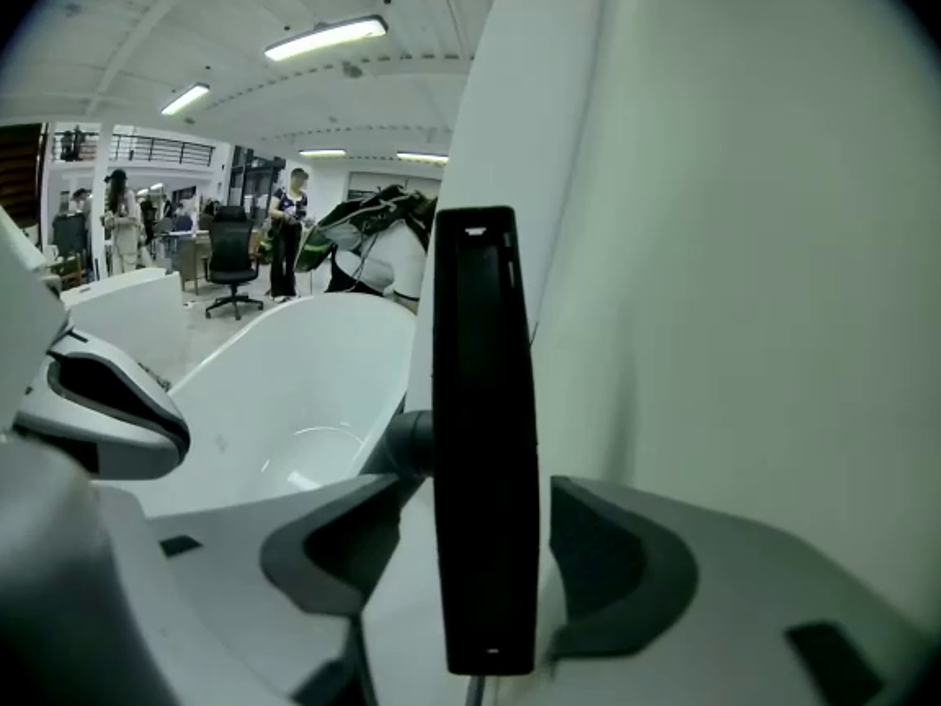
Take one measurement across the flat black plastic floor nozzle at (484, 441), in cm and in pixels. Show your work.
True size ≈ 4.2 cm
Endpoints: (435, 441), (536, 441)
Size in pixels = 536 - 435 = 101 px
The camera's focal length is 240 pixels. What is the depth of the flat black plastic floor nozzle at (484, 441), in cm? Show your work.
Distance = focal length · true size / size in pixels = 240 · 4.2 / 101 = 10.0 cm
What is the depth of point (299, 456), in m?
0.77
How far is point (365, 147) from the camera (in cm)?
350.4
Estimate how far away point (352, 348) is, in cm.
95.0
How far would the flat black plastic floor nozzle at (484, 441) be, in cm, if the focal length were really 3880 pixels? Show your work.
Distance = focal length · true size / size in pixels = 3880 · 4.2 / 101 = 161.3 cm
